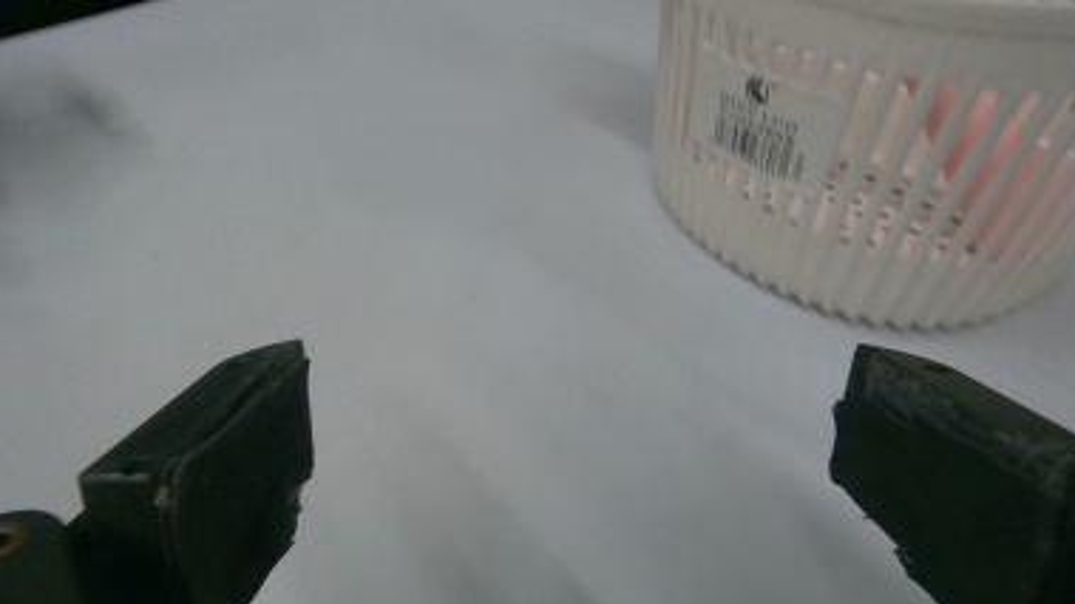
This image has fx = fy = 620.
What gripper opening do I need for the barcode label located at column 767, row 123?
Answer:
about 27 mm
Checking: how far is the barcode label located at column 767, row 123 from my camera right now?
Answer:
about 173 mm
